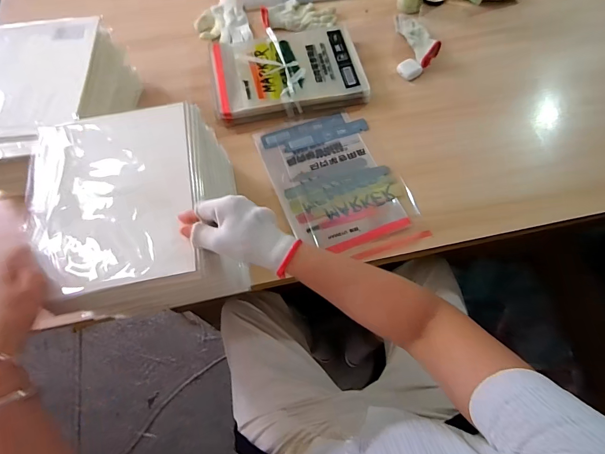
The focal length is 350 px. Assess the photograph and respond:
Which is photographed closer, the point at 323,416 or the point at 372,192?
the point at 323,416

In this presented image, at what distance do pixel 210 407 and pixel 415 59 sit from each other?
1290 millimetres

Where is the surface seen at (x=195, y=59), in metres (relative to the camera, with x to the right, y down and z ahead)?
(-0.272, -0.425, 0.897)

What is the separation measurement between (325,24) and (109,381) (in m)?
1.39

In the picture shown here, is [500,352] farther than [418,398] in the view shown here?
No

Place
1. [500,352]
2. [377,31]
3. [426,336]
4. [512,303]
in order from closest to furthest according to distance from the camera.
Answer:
[500,352], [426,336], [377,31], [512,303]

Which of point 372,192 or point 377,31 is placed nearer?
point 372,192

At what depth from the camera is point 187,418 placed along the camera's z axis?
1255 millimetres

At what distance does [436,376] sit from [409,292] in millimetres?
89

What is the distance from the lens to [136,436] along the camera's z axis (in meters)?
1.22

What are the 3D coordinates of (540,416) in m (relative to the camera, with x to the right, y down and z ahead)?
(0.174, 0.138, 0.253)

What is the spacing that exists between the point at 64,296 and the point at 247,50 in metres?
0.66

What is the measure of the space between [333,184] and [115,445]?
46.93 inches

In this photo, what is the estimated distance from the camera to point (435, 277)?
2.338 ft

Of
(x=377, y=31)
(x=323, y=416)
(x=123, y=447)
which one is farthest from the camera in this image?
(x=123, y=447)

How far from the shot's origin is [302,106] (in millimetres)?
759

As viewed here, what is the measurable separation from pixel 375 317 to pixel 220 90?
60.0 centimetres

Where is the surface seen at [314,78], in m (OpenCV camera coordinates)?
(0.026, -0.331, 0.781)

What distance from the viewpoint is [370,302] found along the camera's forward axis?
0.41m

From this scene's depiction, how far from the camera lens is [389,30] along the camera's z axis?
0.89m

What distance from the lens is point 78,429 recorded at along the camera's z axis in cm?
124.1

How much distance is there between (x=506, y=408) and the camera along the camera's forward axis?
0.27 m

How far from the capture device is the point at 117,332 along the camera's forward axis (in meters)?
1.35
